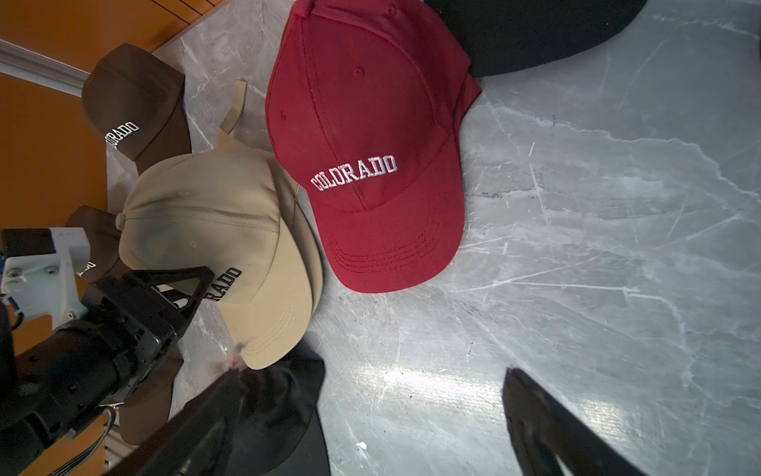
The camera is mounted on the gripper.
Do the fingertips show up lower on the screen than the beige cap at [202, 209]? Yes.
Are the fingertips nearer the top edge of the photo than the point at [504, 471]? Yes.
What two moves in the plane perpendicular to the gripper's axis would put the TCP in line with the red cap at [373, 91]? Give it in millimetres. Left by 1 millimetre; up by 87 millimetres.
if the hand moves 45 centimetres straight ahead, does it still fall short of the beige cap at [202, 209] No.
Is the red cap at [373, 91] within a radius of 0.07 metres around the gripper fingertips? No.
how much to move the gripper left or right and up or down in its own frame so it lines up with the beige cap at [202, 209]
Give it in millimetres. Left by 191 millimetres; down by 23 millimetres.
